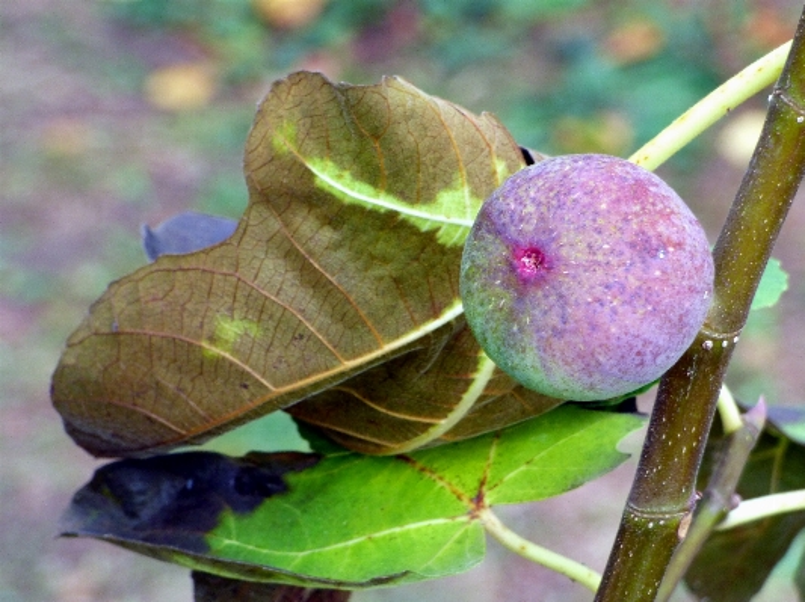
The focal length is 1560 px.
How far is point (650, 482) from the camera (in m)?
0.25
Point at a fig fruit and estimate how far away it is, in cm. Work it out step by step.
Position in the image: (586, 278)
Edges: (459, 284), (710, 275)
Apparent size = √((710 - 459)² + (284 - 275)²) = 251 px
Physical size ≈ 3.6 cm
Depth = focal length · physical size / apparent size = 1560 · 3.6 / 251 = 22.4 cm
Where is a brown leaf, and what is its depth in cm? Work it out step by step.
Position in the image: (302, 276)
Edges: (76, 439), (502, 127)
Apparent size = √((502 - 76)² + (439 - 127)²) = 528 px
Physical size ≈ 9.3 cm
Depth = focal length · physical size / apparent size = 1560 · 9.3 / 528 = 27.5 cm
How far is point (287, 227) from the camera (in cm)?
27.3
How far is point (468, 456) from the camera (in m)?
0.30
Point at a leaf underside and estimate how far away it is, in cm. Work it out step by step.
Position in the image: (343, 501)
Edges: (67, 533), (624, 456)
Apparent size = √((624 - 67)² + (533 - 456)²) = 562 px
Physical size ≈ 10.6 cm
Depth = focal length · physical size / apparent size = 1560 · 10.6 / 562 = 29.4 cm
